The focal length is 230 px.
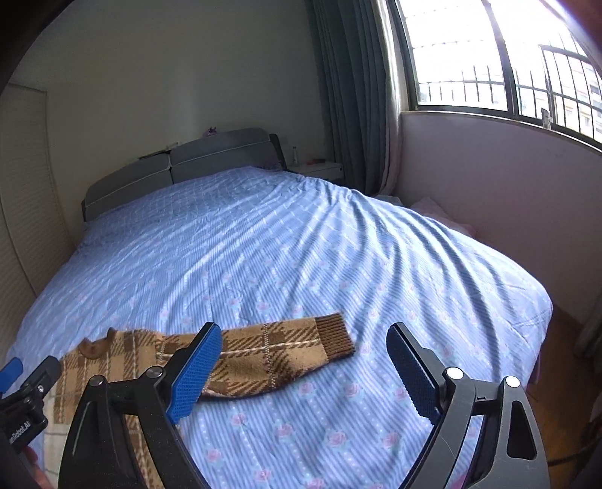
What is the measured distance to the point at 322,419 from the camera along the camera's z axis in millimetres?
243

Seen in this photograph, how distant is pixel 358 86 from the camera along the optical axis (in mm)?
1444

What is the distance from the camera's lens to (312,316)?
387 mm

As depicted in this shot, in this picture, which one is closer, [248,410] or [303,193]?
[248,410]

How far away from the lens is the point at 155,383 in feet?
0.206

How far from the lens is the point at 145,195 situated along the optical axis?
1.428 metres

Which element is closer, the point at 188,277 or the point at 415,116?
the point at 188,277

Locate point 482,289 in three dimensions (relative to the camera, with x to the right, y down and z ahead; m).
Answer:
(0.362, 0.062, 0.367)

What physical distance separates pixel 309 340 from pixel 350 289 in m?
0.132

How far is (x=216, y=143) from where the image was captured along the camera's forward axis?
168.7cm

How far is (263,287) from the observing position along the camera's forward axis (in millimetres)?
464

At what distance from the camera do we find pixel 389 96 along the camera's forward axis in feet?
3.987

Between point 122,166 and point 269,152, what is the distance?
1.435 metres

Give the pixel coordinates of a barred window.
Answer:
[489,56]

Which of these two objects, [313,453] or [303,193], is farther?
[303,193]

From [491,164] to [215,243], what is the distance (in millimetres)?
1376

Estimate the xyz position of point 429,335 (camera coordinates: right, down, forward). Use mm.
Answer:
(200, 123, 318)

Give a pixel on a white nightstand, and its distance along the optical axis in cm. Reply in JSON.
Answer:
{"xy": [324, 169], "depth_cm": 210.5}

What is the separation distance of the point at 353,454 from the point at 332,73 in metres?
2.375
